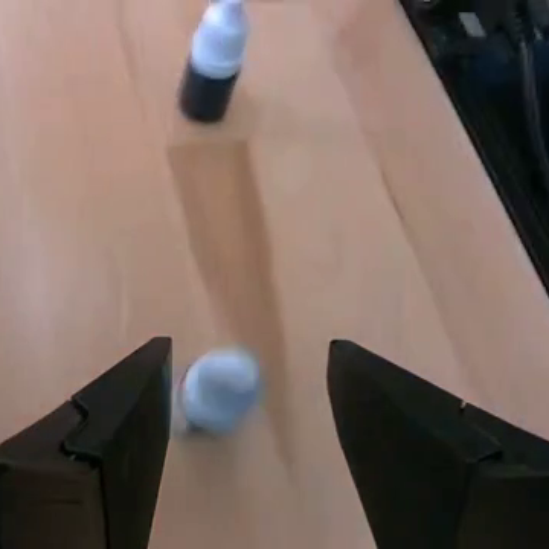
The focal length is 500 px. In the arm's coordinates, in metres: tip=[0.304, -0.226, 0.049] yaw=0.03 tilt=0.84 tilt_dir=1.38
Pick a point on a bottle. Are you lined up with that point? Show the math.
Bottle: pixel (218, 43)
Going straight down, the gripper lands at: (213, 408)
Gap right in the image ≈ -0.009 m
Gap up in the image ≈ 0.100 m
Image right, in the arm's axes = (cos(yaw), sin(yaw)) = (cos(0.03), sin(0.03)) = (1.000, 0.030)
Image up, in the arm's axes = (-sin(yaw), cos(yaw)) = (-0.030, 1.000)
Move = gap right × image right + gap up × image up = -0.009 × (1.000, 0.030) + 0.100 × (-0.030, 1.000) = (-0.012, 0.100) m
Goal = tip + move = (0.304, -0.226) + (-0.012, 0.100) = (0.292, -0.126) m
Length of the move = √((-0.012)² + 0.100²) = 0.101 m
Lined up (within 0.02 m)? 0.101 ≥ 0.02, so no
